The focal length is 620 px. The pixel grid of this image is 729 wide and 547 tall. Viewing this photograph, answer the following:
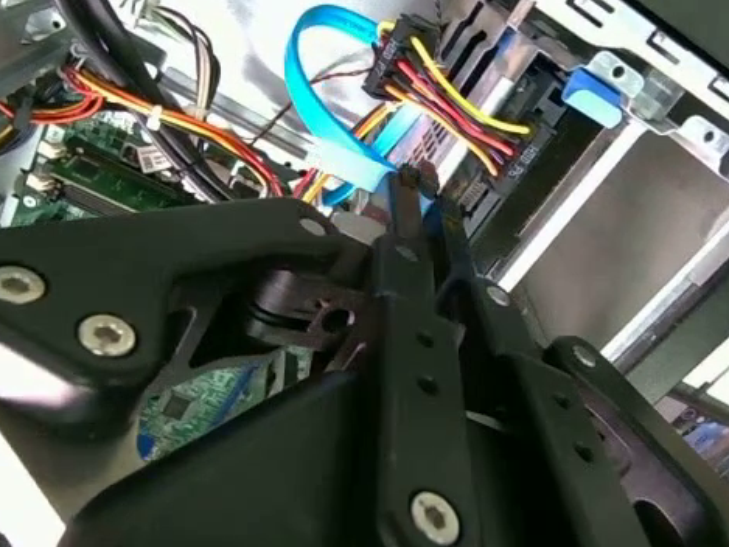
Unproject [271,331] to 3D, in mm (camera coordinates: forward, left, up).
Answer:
(112, 17, -11)

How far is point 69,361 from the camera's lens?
0.067m

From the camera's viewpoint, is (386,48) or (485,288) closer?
(485,288)

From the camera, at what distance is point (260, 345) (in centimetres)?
11.3

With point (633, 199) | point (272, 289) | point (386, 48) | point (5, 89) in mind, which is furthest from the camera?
point (633, 199)

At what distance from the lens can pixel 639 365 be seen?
200mm

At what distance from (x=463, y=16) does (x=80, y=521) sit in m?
0.250

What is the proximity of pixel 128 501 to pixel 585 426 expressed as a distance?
0.063m

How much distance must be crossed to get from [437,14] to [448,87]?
0.497 feet

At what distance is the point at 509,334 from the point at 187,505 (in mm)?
70

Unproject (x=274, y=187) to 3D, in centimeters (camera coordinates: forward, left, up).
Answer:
(26.4, 3.9, 3.7)

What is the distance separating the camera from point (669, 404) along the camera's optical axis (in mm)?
434

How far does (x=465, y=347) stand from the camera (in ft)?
0.392

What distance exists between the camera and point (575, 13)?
5.78 inches

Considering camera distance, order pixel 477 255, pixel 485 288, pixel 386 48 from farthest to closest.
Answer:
pixel 477 255 → pixel 386 48 → pixel 485 288

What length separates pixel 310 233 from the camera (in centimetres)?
11.2

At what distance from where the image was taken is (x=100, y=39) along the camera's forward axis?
0.680 ft

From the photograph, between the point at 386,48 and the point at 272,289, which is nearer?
the point at 272,289

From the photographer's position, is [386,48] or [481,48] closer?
[386,48]

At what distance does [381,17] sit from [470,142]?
0.157 m

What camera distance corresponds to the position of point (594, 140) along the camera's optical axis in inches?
7.12

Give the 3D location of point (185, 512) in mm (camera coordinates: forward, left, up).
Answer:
(62, 18, -24)

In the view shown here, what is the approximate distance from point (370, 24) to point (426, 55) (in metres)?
0.037
